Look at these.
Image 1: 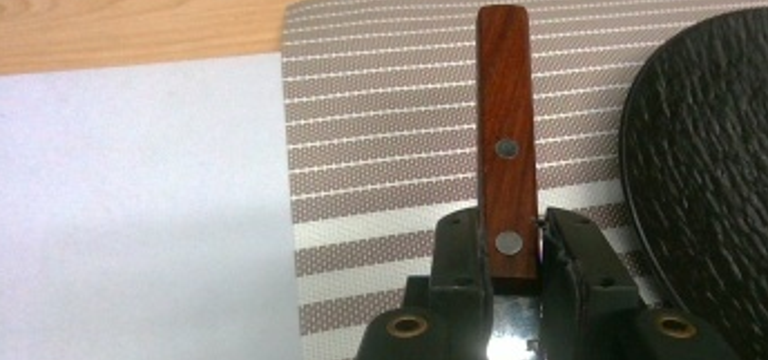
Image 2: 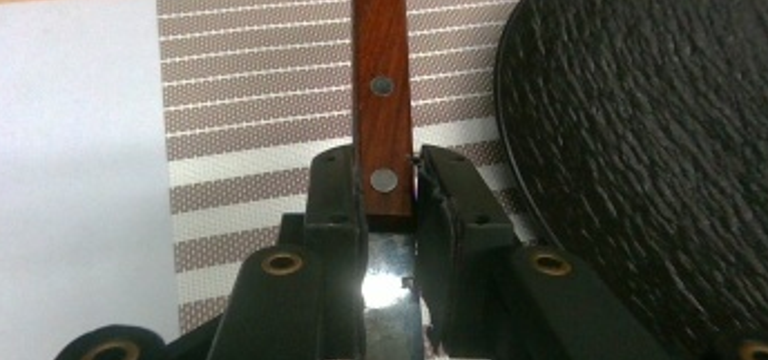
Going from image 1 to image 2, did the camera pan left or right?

right

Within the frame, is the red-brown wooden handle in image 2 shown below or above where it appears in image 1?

above

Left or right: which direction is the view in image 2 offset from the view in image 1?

right

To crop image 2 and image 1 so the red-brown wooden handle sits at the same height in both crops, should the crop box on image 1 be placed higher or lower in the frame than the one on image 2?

lower

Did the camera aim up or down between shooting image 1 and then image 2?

down

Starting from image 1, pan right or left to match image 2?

right

